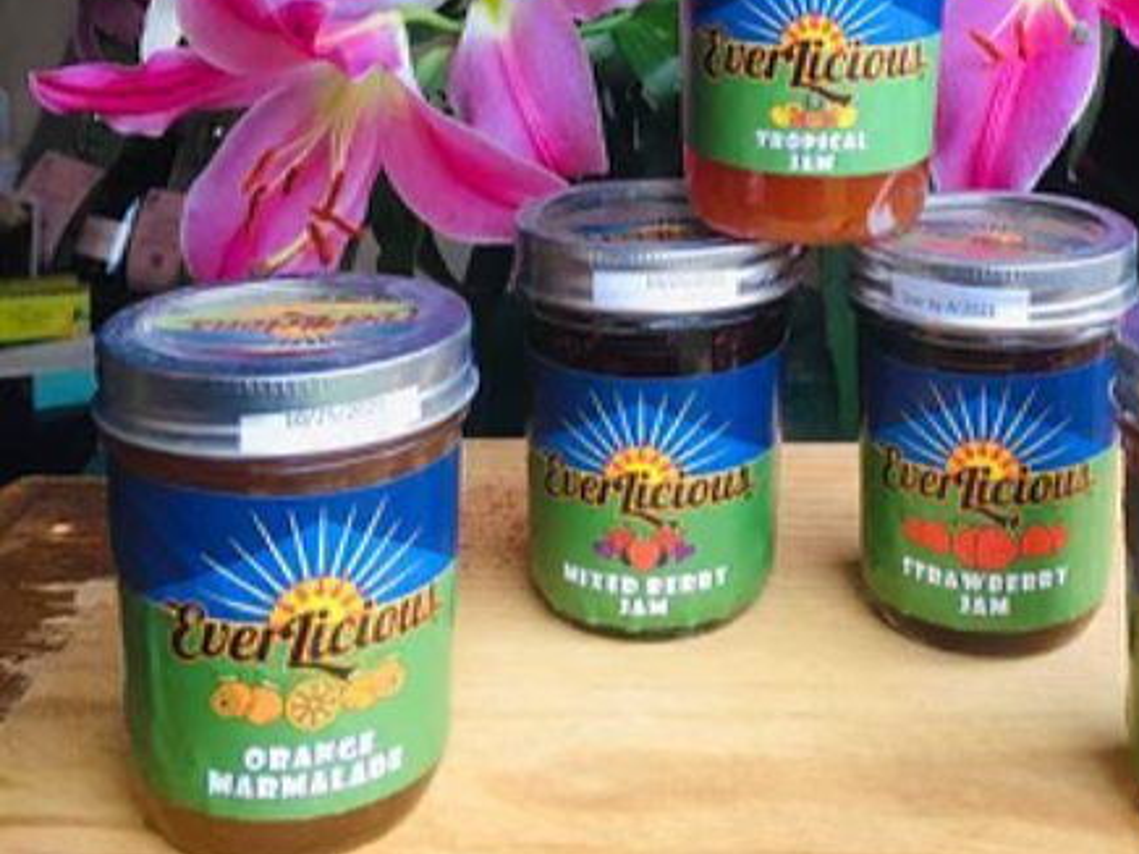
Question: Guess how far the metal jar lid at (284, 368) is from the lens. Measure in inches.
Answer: Looks like 21.6 inches.

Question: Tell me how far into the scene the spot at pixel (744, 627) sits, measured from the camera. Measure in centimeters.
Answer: That's 68.1 centimeters.

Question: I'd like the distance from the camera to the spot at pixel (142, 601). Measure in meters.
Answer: I'd estimate 0.557 meters.

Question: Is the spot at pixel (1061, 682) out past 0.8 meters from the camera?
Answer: No

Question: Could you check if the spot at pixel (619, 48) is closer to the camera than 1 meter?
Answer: Yes

